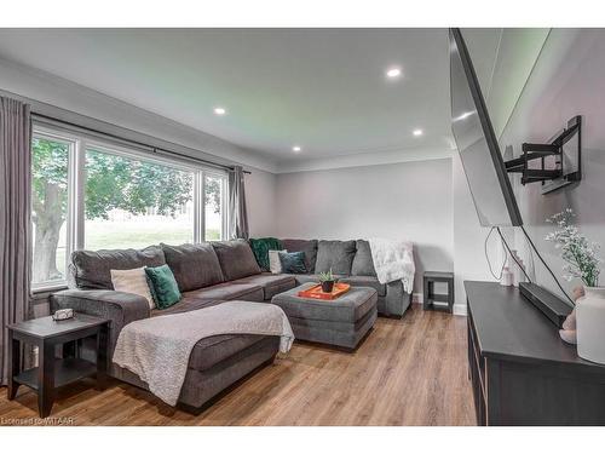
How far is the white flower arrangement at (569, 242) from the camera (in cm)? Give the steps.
Opposite edges: (556, 213), (594, 286)
Actual size: about 26.8 cm
Size in pixels = sqrt((594 - 556)^2 + (286 - 213)^2) = 82 px
Focal length: about 310 px
Depth = focal length * actual size / size in pixels = 310 * 26.8 / 82 = 101.3 cm
